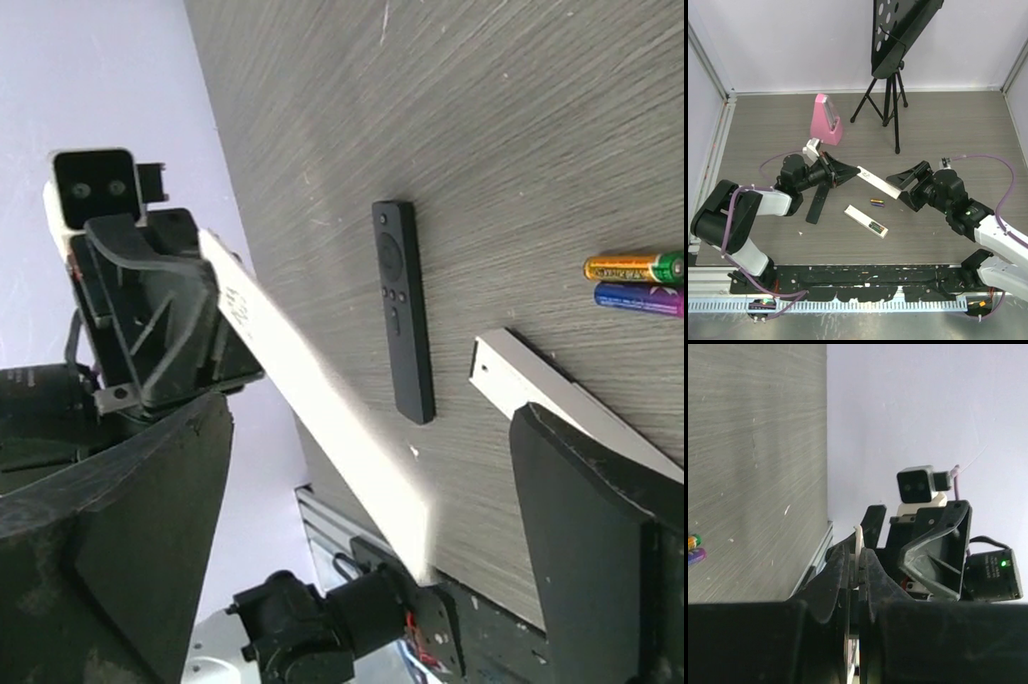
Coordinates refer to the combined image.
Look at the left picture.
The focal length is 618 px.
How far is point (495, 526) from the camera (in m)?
0.391
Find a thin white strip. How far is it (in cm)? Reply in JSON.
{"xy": [316, 385], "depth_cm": 16.7}
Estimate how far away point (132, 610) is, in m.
0.091
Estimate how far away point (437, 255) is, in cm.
36.9
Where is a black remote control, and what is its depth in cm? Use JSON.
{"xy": [405, 311], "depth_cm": 39.8}
